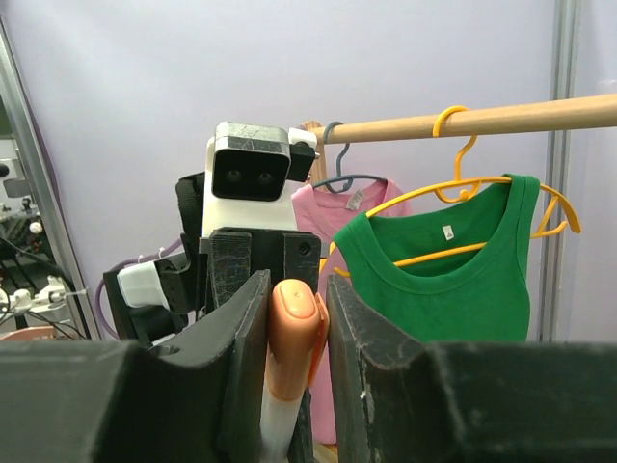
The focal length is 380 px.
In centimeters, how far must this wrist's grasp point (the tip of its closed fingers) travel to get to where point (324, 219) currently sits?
43.5

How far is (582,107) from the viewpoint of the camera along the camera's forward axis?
1.103 ft

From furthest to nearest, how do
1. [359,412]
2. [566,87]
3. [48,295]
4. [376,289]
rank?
1. [566,87]
2. [48,295]
3. [376,289]
4. [359,412]

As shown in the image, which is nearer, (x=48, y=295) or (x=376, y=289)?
(x=376, y=289)

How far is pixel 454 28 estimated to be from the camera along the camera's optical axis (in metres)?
0.701

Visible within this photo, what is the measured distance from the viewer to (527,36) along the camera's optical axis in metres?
0.733

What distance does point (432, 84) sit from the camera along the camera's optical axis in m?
0.725

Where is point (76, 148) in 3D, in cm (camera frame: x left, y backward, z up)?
(38.4, -63.6, 14.9)

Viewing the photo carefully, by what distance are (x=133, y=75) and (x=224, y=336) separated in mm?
664

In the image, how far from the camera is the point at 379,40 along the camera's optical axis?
0.681 metres

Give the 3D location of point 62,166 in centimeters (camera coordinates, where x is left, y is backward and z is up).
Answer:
(41.2, -64.0, 11.9)

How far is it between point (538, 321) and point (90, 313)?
1.015 m

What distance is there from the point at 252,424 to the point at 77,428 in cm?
7.3

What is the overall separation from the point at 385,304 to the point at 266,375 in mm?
357

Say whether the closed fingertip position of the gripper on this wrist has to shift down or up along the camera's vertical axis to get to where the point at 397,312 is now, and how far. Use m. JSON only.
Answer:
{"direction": "down", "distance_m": 0.077}

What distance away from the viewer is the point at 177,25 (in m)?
0.612

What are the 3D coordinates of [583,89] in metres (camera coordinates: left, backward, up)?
(-0.543, -0.725, 0.284)

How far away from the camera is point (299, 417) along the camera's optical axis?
0.502ft

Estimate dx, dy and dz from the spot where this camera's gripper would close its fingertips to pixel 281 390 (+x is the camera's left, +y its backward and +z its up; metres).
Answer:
(0.005, 0.024, -0.033)

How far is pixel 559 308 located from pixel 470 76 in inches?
22.92

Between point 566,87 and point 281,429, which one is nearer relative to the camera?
point 281,429

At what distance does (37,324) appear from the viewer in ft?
2.266

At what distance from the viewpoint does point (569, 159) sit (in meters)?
0.796

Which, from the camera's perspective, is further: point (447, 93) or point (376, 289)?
point (447, 93)

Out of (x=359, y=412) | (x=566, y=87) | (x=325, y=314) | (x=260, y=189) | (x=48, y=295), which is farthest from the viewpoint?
(x=566, y=87)

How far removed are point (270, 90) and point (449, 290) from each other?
45.1 cm

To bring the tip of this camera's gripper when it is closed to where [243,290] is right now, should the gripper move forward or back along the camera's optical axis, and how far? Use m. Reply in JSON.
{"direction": "back", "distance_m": 0.029}
